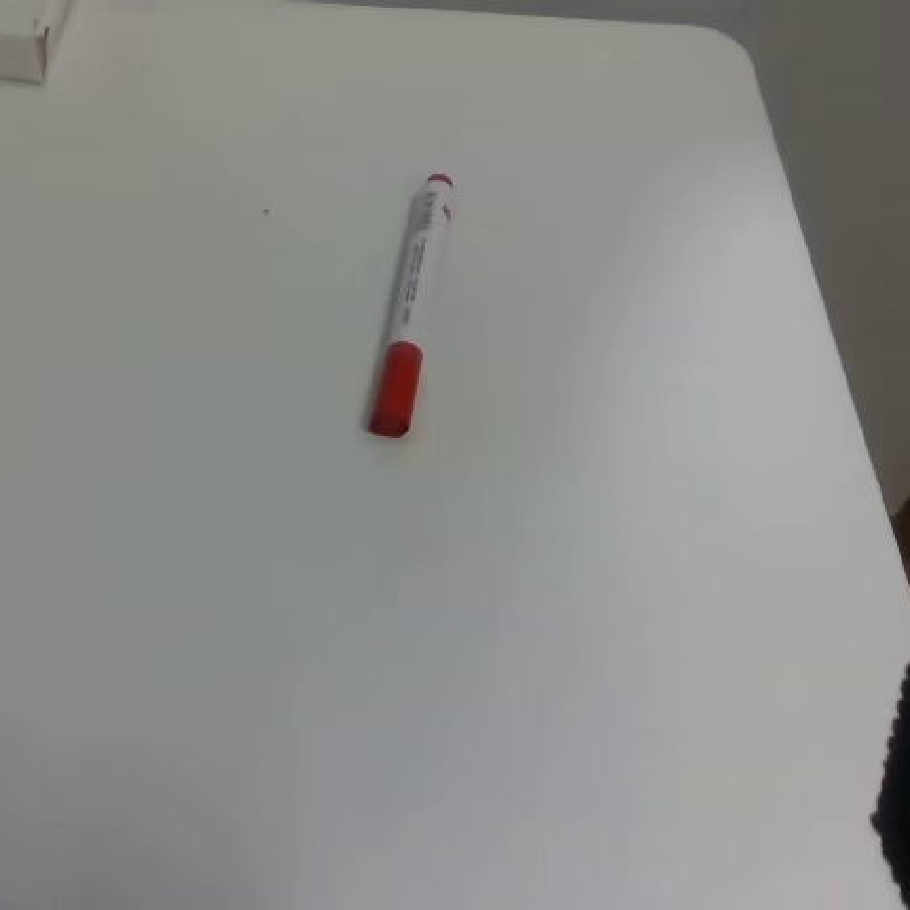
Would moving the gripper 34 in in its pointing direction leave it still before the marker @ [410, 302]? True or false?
False
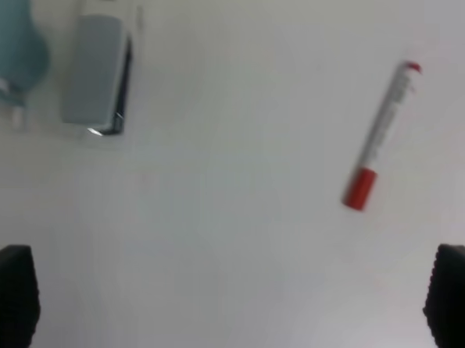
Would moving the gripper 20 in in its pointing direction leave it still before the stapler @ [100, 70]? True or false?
False
